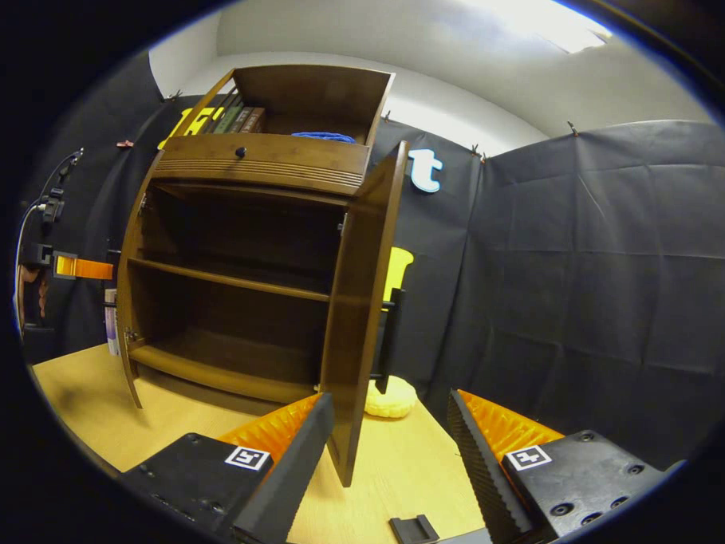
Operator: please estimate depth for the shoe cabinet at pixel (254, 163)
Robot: 47.2 centimeters
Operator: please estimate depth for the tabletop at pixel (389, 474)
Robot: 36.9 centimeters
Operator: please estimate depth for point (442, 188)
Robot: 116.1 centimeters
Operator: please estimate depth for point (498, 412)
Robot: 9.3 centimeters
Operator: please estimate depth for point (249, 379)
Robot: 55.6 centimeters
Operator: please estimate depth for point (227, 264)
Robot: 71.2 centimeters
